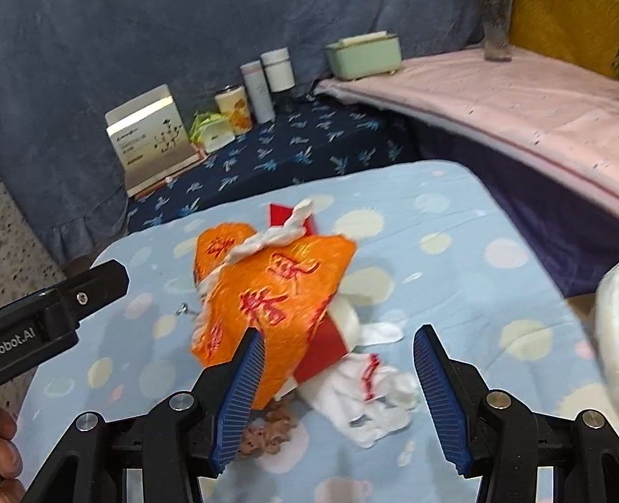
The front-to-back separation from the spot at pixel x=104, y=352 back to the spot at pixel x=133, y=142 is 46.7 cm.
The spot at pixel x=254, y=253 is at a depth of 25.0 cm.
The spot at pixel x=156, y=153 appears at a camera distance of 87.0 cm.
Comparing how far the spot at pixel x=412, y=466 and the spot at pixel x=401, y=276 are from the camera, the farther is the spot at pixel x=401, y=276.
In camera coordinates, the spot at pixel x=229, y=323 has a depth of 22.2 cm.
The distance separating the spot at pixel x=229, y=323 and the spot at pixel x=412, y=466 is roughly 16.0 cm.
